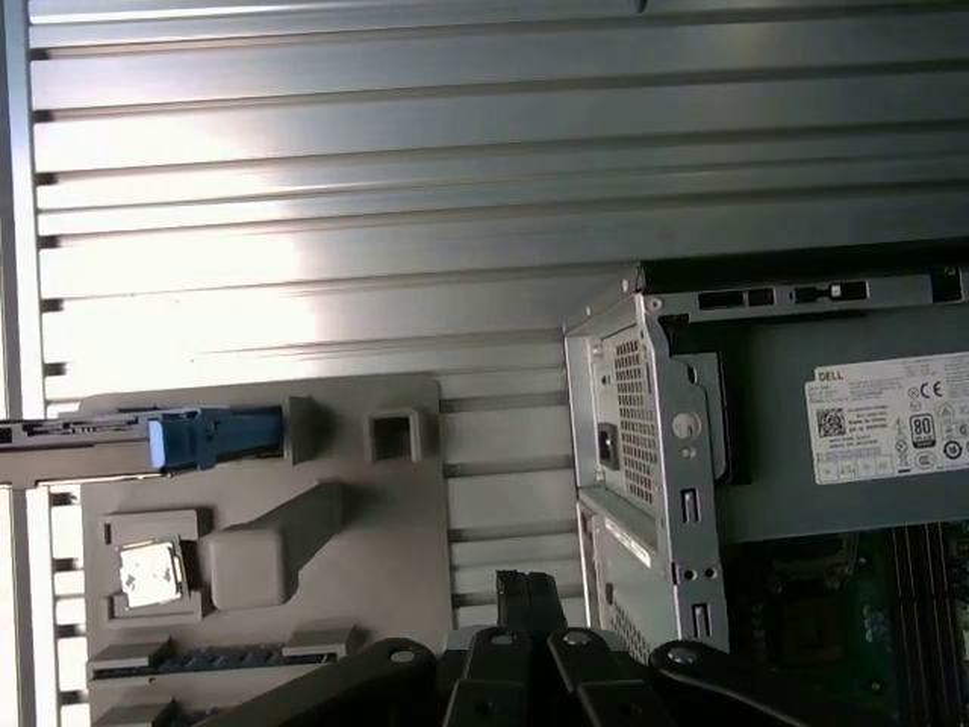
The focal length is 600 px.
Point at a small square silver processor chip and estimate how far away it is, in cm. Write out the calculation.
Pixel: (153, 576)
Opposite edges: (119, 578), (182, 567)
Size in pixels = sqrt((182 - 119)**2 + (578 - 567)**2) = 64 px
True size ~ 3.6 cm
Depth = focal length * true size / size in pixels = 600 * 3.6 / 64 = 33.8 cm
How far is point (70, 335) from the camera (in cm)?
36.7
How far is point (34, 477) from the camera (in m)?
0.212
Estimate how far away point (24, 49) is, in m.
0.371
